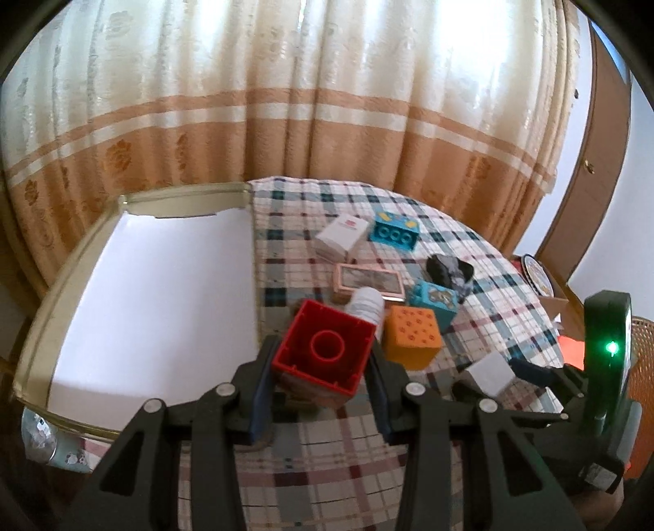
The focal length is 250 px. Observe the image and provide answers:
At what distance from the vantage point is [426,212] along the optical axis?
0.412 metres

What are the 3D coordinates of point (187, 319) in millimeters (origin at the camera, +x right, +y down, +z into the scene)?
(-110, 34, 186)

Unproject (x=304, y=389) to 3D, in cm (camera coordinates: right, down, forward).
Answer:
(-0.6, 4.4, 9.2)

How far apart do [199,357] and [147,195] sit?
0.244 metres

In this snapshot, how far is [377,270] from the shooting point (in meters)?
0.258

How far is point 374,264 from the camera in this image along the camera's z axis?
0.968 feet

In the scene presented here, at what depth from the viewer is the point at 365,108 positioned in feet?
1.339

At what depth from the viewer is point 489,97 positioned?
42.0cm

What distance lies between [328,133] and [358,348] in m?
0.455

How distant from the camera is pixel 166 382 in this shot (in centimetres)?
14.3

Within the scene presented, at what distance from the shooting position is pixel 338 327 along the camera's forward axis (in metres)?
0.098

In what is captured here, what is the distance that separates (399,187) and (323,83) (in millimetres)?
303

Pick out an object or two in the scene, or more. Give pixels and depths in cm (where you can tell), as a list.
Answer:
- red hollow block (325, 351)
- gold-rimmed box (139, 286): 20.1 cm

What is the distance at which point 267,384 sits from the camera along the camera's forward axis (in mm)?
84

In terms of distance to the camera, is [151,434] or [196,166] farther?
[196,166]

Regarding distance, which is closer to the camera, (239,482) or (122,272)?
(239,482)

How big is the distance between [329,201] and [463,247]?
0.230 meters

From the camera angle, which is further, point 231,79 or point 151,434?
point 231,79
